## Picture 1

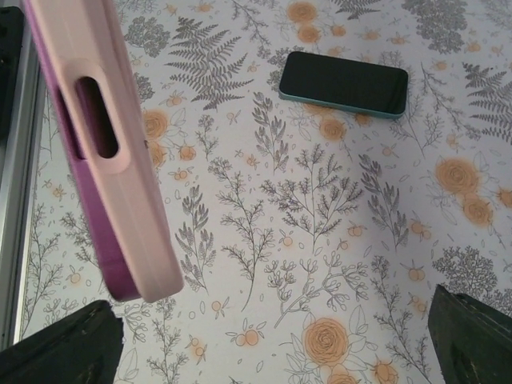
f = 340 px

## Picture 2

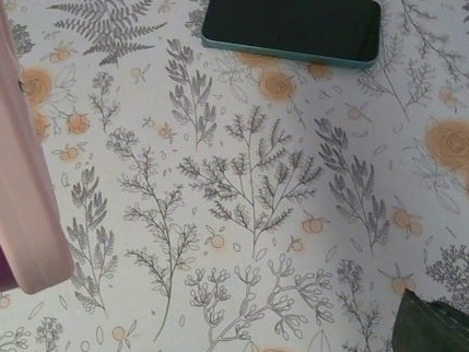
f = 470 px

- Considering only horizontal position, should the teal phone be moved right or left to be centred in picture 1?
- left
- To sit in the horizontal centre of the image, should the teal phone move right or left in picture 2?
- left
